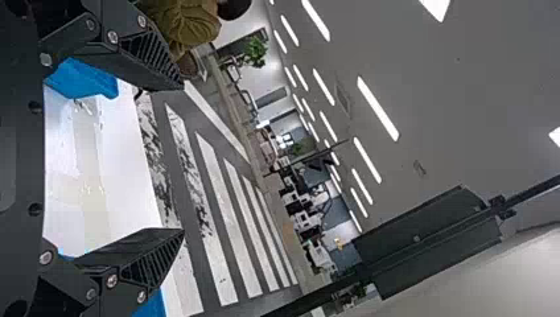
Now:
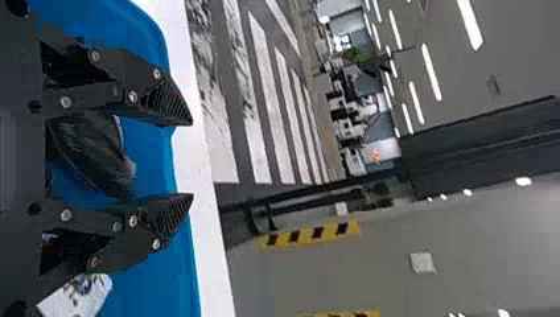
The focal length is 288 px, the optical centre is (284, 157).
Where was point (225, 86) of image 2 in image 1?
[180, 210]
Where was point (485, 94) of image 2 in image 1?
[414, 176]
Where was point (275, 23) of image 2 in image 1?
[221, 136]
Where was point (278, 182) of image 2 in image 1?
[244, 298]
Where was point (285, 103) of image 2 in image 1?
[241, 209]
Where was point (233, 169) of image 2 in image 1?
[196, 297]
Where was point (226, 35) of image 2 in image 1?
[177, 160]
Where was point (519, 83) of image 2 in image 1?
[437, 165]
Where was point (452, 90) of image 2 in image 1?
[388, 173]
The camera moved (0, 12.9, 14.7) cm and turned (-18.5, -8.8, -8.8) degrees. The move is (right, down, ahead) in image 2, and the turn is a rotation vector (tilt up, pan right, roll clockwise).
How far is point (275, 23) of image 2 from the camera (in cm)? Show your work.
Same point in image 1: (221, 136)
Lens distortion: small
With the camera's turn undone = (221, 136) rotated by (18.5, 8.8, 8.8) degrees = (275, 32)
Parallax in y = 32 - 23 = 9 px, too small to triangulate
Estimated depth ≈ 510.3 cm
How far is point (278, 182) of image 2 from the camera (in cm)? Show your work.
Same point in image 1: (244, 298)
Lens distortion: small
With the camera's turn undone = (244, 298) rotated by (18.5, 8.8, 8.8) degrees = (278, 191)
Parallax in y = 191 - 182 = 9 px, too small to triangulate
Estimated depth ≈ 315.4 cm
